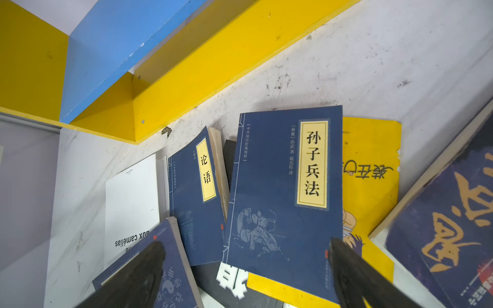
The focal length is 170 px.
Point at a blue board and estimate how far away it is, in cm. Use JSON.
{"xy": [122, 28], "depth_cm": 25.1}
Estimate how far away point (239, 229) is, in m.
0.212
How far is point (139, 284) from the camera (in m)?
0.074
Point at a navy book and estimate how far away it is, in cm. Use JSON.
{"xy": [285, 214], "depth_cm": 19.5}
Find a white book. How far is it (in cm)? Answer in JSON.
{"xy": [136, 188], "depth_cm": 35.1}
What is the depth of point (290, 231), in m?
0.188
